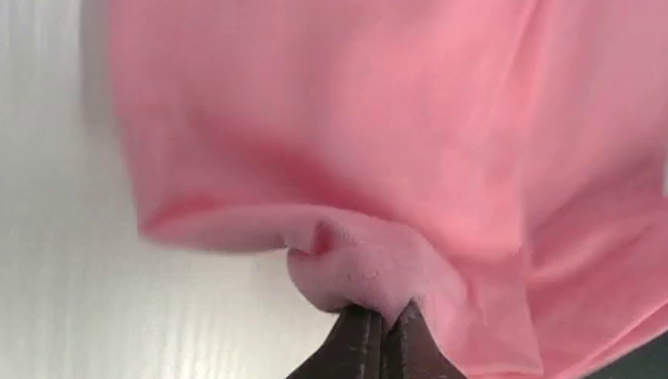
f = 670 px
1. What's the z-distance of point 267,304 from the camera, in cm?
18.7
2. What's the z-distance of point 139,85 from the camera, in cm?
14.3
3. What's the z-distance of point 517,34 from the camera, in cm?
18.8
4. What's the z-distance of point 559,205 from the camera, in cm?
23.2
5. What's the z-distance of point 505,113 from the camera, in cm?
19.8
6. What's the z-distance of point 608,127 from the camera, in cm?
23.1
